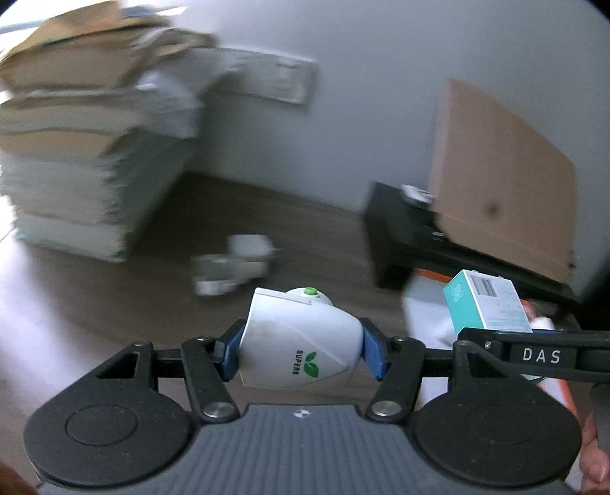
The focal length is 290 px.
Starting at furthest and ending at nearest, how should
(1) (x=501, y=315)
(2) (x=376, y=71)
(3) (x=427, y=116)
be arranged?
1. (3) (x=427, y=116)
2. (2) (x=376, y=71)
3. (1) (x=501, y=315)

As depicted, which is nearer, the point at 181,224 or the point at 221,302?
the point at 221,302

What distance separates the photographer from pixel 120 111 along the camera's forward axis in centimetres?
17.9

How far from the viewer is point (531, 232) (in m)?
0.38

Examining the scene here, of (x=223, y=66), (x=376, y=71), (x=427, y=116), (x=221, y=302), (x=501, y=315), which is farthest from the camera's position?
(x=427, y=116)

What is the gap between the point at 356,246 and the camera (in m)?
0.43

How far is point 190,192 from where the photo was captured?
0.44m

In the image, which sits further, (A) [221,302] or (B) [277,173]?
(B) [277,173]

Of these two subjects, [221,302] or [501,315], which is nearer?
[501,315]

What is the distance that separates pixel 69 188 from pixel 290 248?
291 mm

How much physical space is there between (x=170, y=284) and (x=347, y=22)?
0.47 meters

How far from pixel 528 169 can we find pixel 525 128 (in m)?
0.08

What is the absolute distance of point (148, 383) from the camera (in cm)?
6.8

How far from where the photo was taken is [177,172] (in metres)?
0.43

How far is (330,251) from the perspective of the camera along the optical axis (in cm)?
40.9

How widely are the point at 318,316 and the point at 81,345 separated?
229 mm

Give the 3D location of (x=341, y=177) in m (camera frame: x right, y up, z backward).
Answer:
(0.067, 0.151, -0.503)

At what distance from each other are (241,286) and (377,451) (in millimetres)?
280

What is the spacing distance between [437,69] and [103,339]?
60.0 centimetres

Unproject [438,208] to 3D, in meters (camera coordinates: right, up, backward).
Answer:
(0.185, 0.071, -0.358)

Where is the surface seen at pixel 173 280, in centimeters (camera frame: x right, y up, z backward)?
(-14.5, -2.3, -29.1)

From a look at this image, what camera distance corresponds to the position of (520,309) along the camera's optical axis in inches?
7.25

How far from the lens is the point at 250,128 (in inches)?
18.04
